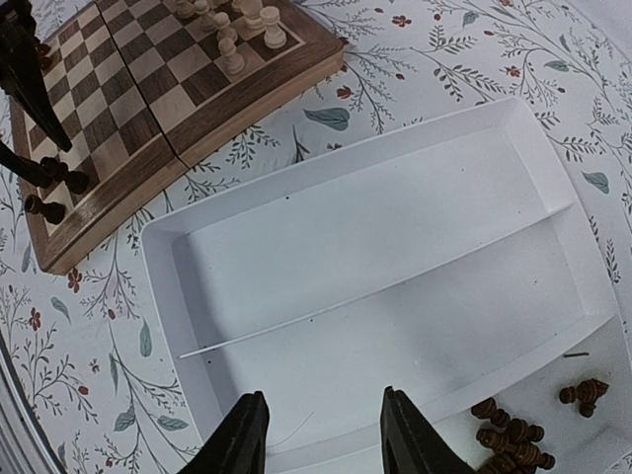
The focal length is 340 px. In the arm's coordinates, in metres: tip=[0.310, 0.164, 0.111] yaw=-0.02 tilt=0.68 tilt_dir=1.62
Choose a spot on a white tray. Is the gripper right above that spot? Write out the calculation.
White tray: pixel (422, 261)
Where the gripper would land: (330, 361)
Gap right in the picture ≈ 0.058 m
Gap up in the picture ≈ 0.058 m
Picture right, in the arm's axes = (cos(yaw), sin(yaw)) = (cos(-0.02), sin(-0.02)) = (1.000, -0.020)
Picture up, in the arm's axes = (-sin(yaw), cos(yaw)) = (0.020, 1.000)
Move = gap right × picture right + gap up × picture up = 0.058 × (1.000, -0.020) + 0.058 × (0.020, 1.000) = (0.059, 0.057) m
Target = tip + move = (0.310, 0.164) + (0.059, 0.057) = (0.369, 0.221) m
Length of the move = √(0.059² + 0.057²) = 0.082 m
Lined up (within 0.02 m)? 0.082 ≥ 0.02, so no
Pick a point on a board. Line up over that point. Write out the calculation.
Board: pixel (145, 99)
Where the gripper would land: (330, 361)
Gap right in the picture ≈ -0.133 m
Gap up in the picture ≈ 0.182 m
Picture right, in the arm's axes = (cos(yaw), sin(yaw)) = (cos(-0.02), sin(-0.02)) = (1.000, -0.020)
Picture up, in the arm's axes = (-sin(yaw), cos(yaw)) = (0.020, 1.000)
Move = gap right × picture right + gap up × picture up = -0.133 × (1.000, -0.020) + 0.182 × (0.020, 1.000) = (-0.129, 0.185) m
Target = tip + move = (0.310, 0.164) + (-0.129, 0.185) = (0.181, 0.349) m
Length of the move = √((-0.129)² + 0.185²) = 0.226 m
Lined up before moving (within 0.02 m)? 0.226 ≥ 0.02, so no
